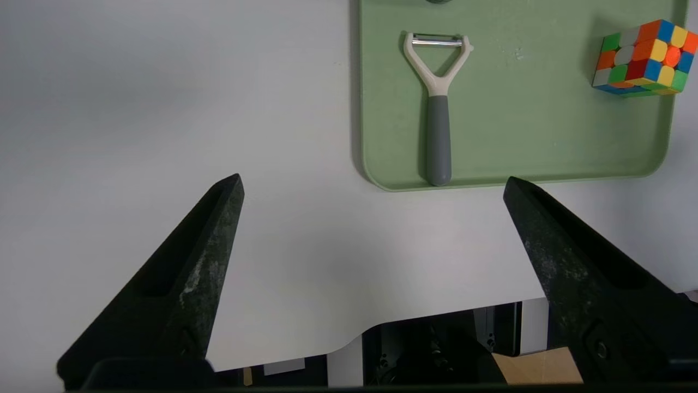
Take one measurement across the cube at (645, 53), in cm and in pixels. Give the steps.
Physical size ~ 7.0 cm
Opposite edges: (645, 23), (645, 95)
Size in pixels = 95 - 23 = 72 px
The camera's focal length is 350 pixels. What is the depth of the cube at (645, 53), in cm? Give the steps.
Distance = focal length * physical size / size in pixels = 350 * 7.0 / 72 = 34.0 cm
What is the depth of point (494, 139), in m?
0.365
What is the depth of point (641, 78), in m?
0.338
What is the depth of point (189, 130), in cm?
29.5
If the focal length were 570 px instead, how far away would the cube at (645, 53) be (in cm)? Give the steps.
Distance = focal length * physical size / size in pixels = 570 * 7.0 / 72 = 55.4 cm
